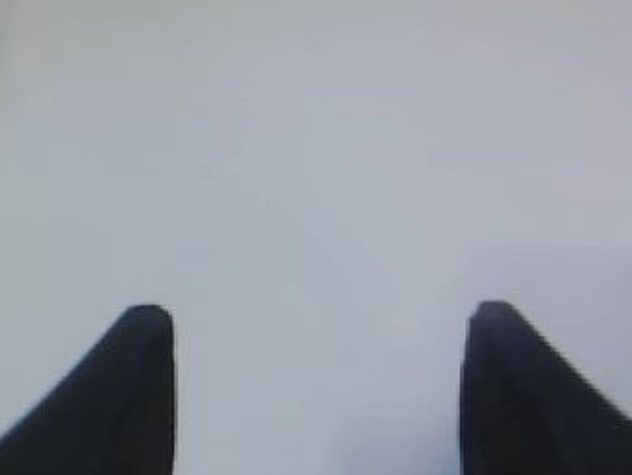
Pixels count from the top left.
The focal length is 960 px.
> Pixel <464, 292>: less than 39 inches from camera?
Yep.
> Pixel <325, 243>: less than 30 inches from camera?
Yep.
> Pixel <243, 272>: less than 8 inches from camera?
Nope.
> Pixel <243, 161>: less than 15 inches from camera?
Nope.
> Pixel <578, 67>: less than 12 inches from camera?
Nope.
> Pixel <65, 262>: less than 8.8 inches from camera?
Nope.
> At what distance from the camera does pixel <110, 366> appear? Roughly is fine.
4 inches.
